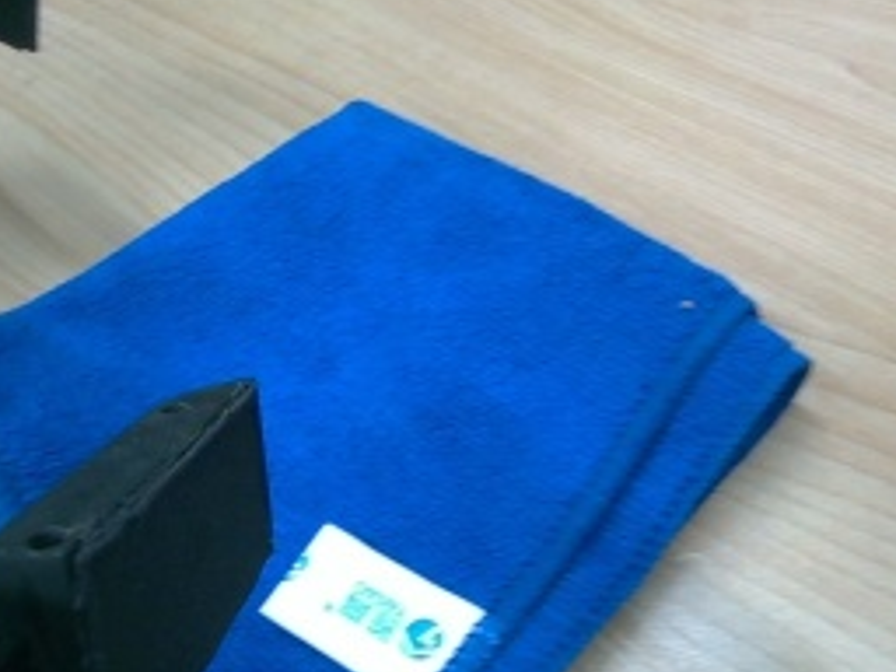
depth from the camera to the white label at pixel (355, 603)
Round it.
Roughly 14 cm

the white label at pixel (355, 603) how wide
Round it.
Roughly 2 cm

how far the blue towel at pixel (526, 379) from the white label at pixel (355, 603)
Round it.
Roughly 6 cm

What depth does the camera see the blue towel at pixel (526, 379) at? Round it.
Roughly 16 cm

